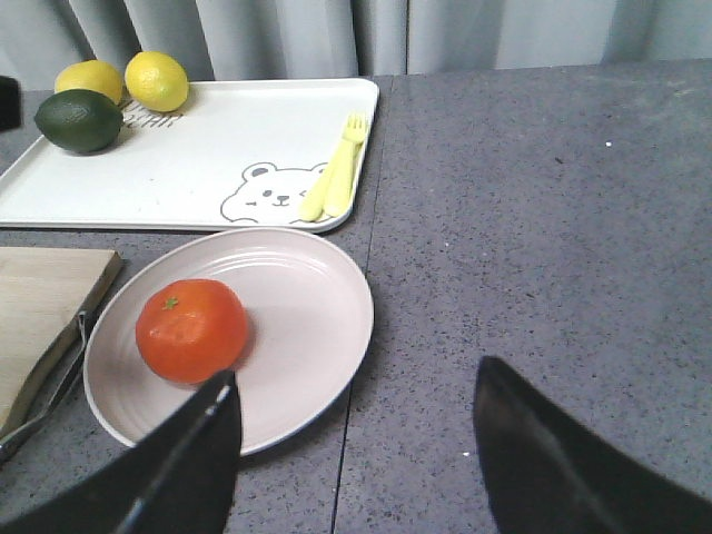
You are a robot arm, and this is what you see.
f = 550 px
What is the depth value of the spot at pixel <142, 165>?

0.580 metres

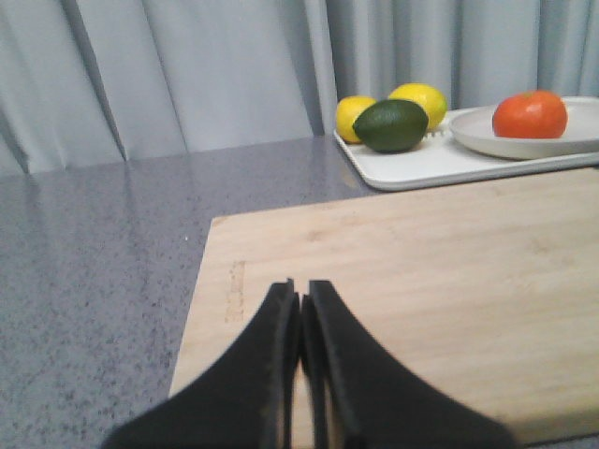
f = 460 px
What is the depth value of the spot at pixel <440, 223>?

0.330 metres

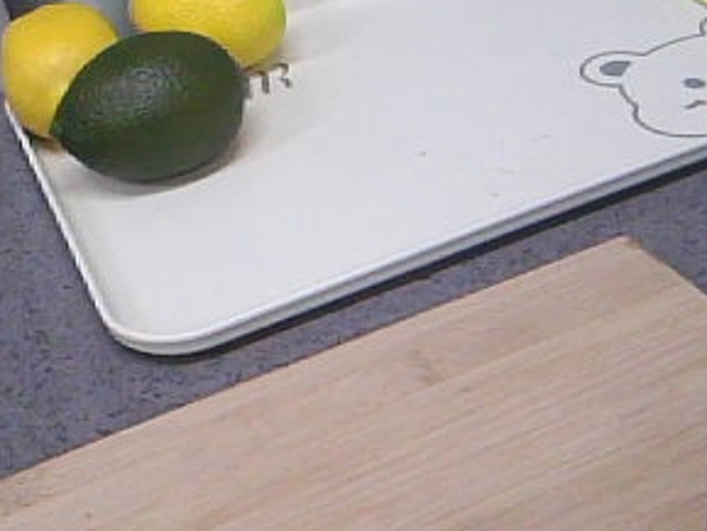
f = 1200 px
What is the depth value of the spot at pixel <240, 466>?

0.376 metres

